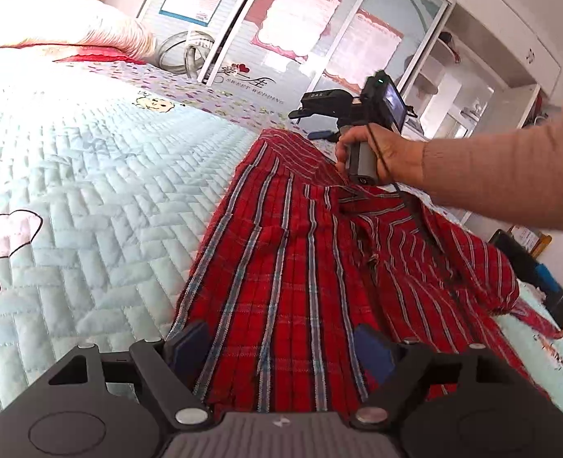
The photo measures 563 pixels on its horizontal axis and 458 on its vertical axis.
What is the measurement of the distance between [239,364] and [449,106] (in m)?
3.017

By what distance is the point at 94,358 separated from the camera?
7.7 cm

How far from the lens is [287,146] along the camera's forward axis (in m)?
0.535

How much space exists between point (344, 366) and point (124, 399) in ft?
0.418

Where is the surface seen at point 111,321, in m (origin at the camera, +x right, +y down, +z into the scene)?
(-0.082, 0.043, 0.127)

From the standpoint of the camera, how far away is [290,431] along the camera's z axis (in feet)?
0.172

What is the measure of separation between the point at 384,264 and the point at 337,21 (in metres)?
2.115

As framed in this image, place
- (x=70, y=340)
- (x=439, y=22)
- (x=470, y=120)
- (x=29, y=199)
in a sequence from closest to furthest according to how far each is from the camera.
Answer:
(x=70, y=340), (x=29, y=199), (x=439, y=22), (x=470, y=120)

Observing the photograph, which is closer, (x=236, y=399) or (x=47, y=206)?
(x=236, y=399)

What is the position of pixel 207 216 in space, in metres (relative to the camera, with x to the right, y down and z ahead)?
(-0.062, -0.011, 0.253)

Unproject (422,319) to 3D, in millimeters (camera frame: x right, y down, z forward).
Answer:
(133, 83, 260)

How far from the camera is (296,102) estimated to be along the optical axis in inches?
79.53

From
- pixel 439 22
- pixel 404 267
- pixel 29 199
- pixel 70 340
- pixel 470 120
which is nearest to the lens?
pixel 70 340

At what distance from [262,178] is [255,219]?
3.99 inches

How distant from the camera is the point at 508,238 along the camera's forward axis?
144.2 centimetres

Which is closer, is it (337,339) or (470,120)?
(337,339)

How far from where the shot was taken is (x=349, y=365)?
0.157m

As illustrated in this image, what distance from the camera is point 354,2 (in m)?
1.711

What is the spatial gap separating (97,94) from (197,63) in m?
1.686

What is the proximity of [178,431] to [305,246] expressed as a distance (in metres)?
0.202

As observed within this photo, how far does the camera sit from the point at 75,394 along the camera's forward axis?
55mm

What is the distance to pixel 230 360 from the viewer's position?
139mm

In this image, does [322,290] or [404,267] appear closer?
[322,290]
